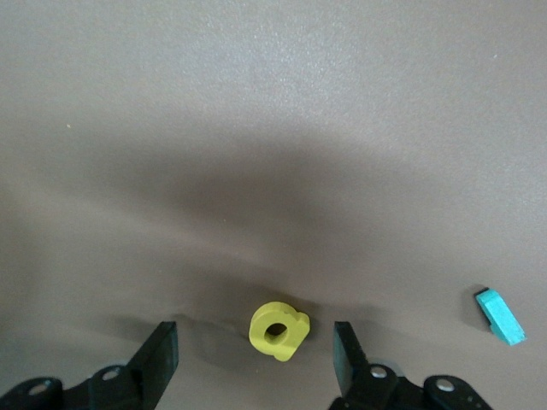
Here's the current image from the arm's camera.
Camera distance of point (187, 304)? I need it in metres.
approximately 0.154 m

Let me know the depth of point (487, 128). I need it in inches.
approximately 5.4 in

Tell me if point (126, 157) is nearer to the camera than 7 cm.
no

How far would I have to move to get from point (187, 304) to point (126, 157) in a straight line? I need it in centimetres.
approximately 7.1 cm

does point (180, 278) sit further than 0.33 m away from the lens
no

